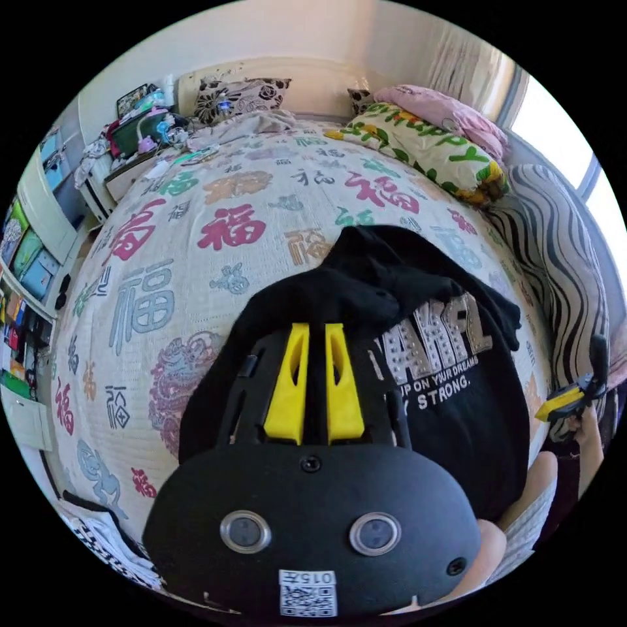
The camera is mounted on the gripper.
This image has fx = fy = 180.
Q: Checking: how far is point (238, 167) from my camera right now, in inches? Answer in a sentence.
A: The distance between the lens and point (238, 167) is 15.7 in.
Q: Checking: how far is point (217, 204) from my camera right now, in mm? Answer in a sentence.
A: The camera is separated from point (217, 204) by 307 mm.
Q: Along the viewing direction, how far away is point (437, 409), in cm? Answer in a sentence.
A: The estimated depth of point (437, 409) from the camera is 19.1 cm.
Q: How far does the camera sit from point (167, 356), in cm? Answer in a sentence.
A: Point (167, 356) is at a depth of 18.3 cm.
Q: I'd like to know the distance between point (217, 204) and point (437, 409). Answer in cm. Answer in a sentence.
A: The 3D distance between point (217, 204) and point (437, 409) comes to 52.9 cm.
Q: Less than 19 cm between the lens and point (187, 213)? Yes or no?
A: No.
